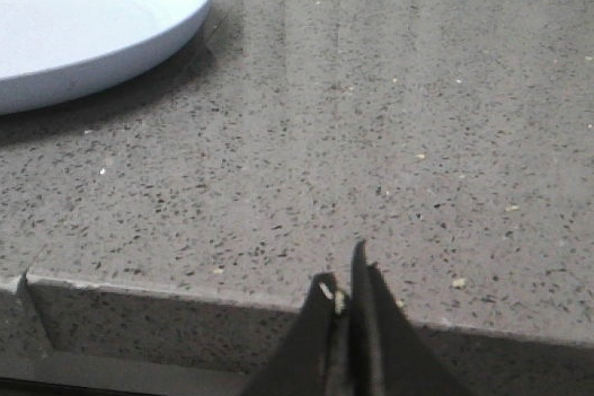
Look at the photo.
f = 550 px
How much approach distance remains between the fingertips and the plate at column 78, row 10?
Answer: Roughly 26.9 cm ahead of the tips.
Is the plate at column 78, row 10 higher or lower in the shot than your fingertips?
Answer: In the shot, the plate at column 78, row 10 appears higher than the fingertips.
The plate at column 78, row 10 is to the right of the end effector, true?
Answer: Nope.
